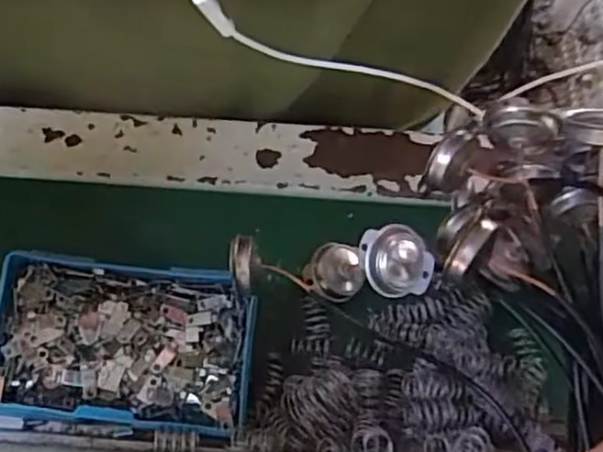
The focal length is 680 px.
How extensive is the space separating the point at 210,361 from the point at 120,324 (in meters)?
0.045

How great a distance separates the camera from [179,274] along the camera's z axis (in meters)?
0.304

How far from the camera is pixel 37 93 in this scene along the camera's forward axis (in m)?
0.345

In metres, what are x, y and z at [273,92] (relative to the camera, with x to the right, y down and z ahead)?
(-0.015, -0.068, 0.348)

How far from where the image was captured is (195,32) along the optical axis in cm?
33.0

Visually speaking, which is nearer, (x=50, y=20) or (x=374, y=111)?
(x=50, y=20)

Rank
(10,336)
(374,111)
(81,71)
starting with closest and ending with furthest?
(10,336) < (81,71) < (374,111)

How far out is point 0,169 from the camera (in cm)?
33.0

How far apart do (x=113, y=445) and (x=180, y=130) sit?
16.0cm

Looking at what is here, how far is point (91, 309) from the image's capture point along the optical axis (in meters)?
0.304

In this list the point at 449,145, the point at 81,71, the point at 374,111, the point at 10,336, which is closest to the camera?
the point at 449,145

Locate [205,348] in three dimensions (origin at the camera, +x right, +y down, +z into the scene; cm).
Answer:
(-4.4, 5.6, 30.5)

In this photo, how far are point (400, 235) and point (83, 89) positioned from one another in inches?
7.26

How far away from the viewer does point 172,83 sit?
1.133ft

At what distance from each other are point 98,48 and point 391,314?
7.58 inches

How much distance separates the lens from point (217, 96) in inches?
13.80

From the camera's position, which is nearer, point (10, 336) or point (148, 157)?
point (10, 336)

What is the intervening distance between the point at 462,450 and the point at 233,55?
0.208m

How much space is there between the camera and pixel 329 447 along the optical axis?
0.264 meters

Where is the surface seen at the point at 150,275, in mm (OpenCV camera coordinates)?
(-69, 22, 303)

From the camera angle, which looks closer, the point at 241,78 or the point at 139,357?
the point at 139,357

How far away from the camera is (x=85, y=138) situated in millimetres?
342

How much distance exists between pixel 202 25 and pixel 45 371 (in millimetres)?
179
